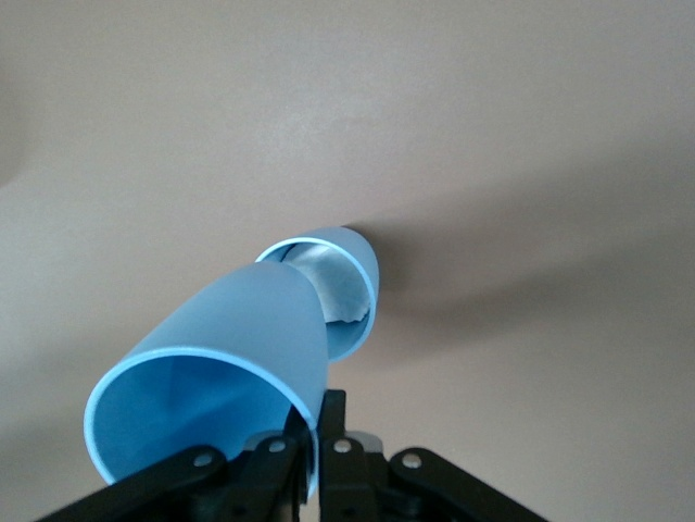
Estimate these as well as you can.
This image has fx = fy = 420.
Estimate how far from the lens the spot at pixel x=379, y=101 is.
~30.8 centimetres.
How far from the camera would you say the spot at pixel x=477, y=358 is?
~34.3 centimetres.
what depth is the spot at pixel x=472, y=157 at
~30.7 centimetres.
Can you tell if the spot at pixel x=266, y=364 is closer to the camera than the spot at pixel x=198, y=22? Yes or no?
Yes.
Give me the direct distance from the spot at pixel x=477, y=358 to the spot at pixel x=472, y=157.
~16.0 centimetres.
